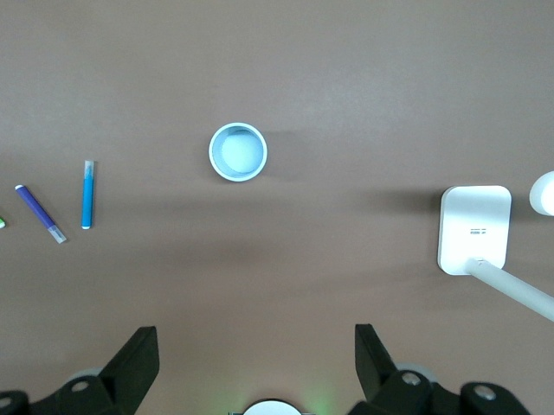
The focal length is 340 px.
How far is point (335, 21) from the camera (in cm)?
56.6
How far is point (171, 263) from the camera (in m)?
0.656
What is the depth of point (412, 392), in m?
0.097
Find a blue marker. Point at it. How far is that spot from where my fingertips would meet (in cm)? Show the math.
Where the fingertips would meet: pixel (256, 330), depth ≈ 16.4 cm
Blue marker: pixel (23, 192), depth ≈ 62.8 cm
Forward = object depth - fingertip depth = 62.8 - 16.4 = 46.4 cm
Right of the fingertips ≈ -47.2 cm
Down from the fingertips ≈ -9.1 cm
Distance = √(forward² + right² + down²) = √(46.4² + (-47.2)² + (-9.1)²) = 66.8 cm
